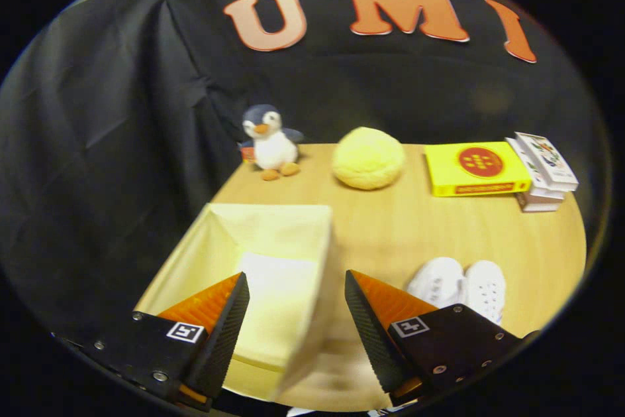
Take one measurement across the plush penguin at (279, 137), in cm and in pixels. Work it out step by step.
Physical size ≈ 12.8 cm
Opposite edges: (253, 146), (298, 132)
Size in the image = √((298 - 253)² + (146 - 132)²) = 47 px
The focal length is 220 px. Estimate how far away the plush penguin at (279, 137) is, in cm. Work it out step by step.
Depth = focal length · physical size / size in the image = 220 · 12.8 / 47 = 59.9 cm
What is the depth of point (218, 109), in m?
0.853
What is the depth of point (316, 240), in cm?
30.1
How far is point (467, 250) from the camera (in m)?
0.289
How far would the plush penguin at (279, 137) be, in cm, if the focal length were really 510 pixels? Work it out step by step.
Depth = focal length · physical size / size in the image = 510 · 12.8 / 47 = 138.9 cm
